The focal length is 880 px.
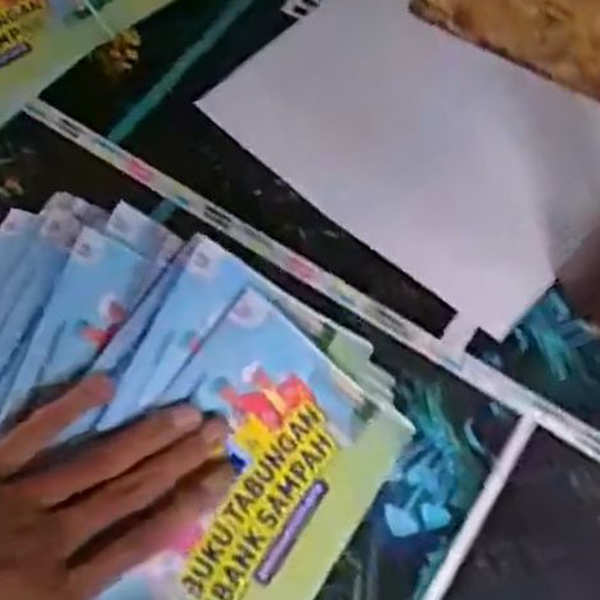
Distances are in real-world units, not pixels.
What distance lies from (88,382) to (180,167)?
0.167 m

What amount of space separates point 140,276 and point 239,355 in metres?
0.062

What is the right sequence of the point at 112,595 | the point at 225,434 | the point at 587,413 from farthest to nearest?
the point at 587,413, the point at 225,434, the point at 112,595

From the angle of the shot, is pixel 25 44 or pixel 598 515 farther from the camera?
pixel 25 44

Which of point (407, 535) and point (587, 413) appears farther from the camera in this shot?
point (587, 413)

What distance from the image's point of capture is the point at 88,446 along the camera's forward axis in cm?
39.6

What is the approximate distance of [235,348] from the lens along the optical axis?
1.415 ft

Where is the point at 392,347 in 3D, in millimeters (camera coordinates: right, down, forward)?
(45, 23, 472)

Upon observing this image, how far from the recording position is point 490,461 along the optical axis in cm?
45.2

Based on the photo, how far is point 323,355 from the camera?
1.482 ft

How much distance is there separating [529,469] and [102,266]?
0.737ft

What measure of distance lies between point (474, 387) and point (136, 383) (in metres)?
0.172

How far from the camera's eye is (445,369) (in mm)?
472

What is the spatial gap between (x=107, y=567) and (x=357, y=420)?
0.457 feet

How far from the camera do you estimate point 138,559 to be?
0.386 metres

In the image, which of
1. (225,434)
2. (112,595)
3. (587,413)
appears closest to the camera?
(112,595)

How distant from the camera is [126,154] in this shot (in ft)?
1.644

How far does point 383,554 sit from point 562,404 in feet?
0.394

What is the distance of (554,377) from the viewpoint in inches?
18.91

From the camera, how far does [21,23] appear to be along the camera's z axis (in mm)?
517

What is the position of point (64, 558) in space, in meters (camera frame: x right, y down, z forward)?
(-0.100, 0.109, 0.378)

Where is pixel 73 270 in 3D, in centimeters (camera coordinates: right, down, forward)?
(-11.0, -1.4, 42.0)

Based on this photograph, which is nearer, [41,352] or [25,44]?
[41,352]
